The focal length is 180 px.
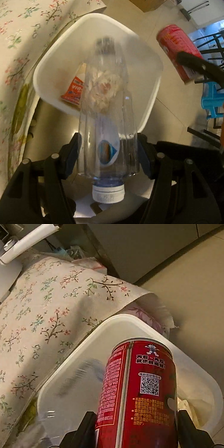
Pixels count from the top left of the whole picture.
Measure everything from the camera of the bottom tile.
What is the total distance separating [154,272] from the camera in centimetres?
69.7

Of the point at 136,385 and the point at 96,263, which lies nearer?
the point at 136,385

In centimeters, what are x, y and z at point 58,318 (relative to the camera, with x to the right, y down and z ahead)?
(-8.5, -3.0, 28.3)

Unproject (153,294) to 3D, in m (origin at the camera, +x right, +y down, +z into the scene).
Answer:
(0.072, -0.076, 0.319)

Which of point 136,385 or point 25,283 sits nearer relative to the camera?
point 136,385

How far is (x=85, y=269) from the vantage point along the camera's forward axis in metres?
0.33

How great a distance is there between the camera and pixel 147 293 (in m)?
0.30

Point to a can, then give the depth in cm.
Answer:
(139,409), 8.6 cm

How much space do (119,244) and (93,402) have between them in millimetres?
457

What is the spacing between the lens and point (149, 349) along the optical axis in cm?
11.0

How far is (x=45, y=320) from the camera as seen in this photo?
0.969 ft

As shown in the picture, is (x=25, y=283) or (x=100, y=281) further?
(x=25, y=283)

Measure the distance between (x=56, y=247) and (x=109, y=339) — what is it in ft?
2.91

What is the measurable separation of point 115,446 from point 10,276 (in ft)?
1.83

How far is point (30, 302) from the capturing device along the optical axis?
1.201 feet

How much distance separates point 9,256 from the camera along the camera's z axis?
41.8 centimetres

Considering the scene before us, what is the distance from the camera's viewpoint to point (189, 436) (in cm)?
7.4

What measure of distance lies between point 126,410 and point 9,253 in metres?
0.51
